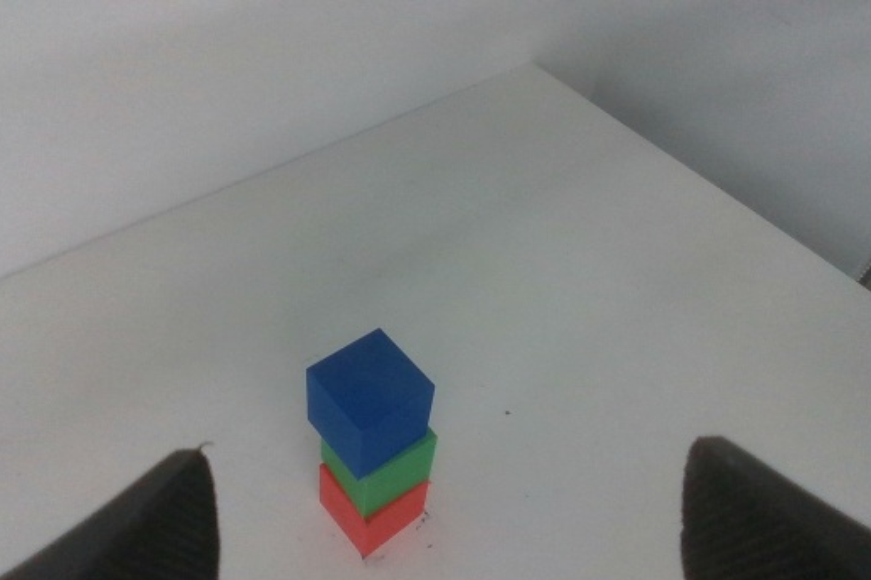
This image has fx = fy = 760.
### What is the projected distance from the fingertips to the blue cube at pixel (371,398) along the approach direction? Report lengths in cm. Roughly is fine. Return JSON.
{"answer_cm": 26}

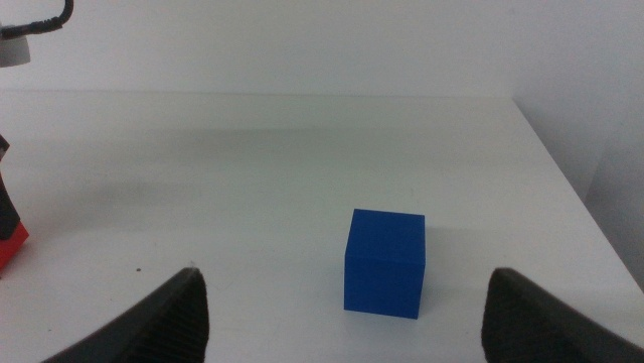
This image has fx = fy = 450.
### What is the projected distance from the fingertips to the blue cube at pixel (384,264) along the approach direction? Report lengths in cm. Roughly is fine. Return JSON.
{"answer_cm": 14}

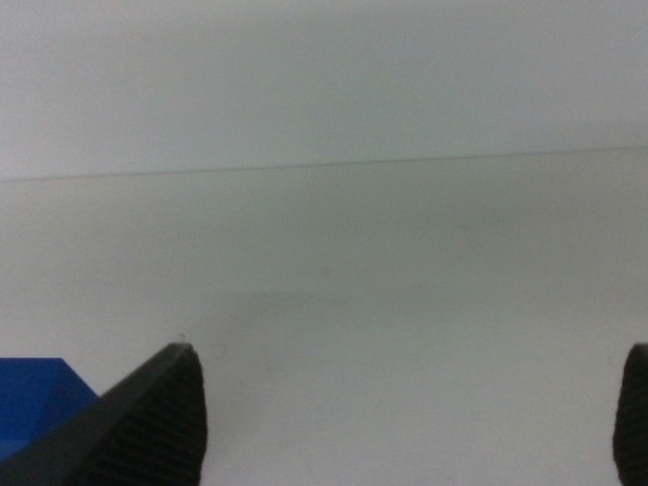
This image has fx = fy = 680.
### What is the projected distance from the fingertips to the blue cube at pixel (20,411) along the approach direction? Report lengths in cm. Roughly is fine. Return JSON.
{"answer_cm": 21}

